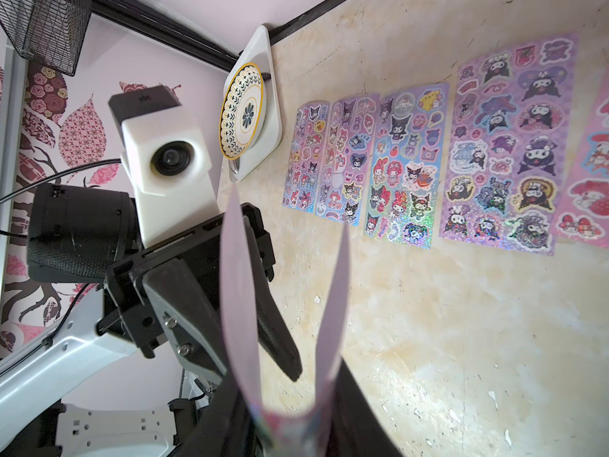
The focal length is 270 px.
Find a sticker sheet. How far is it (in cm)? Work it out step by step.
Location: (514, 88)
Edge pixels: (497, 246), (516, 45)
Size in the image = √((516 - 497)² + (246 - 45)²) = 202 px
Physical size ≈ 16.9 cm
Depth = focal length × physical size / size in the image = 270 × 16.9 / 202 = 22.6 cm
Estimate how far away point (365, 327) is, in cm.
34.3
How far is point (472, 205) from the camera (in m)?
0.261
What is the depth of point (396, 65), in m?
0.347
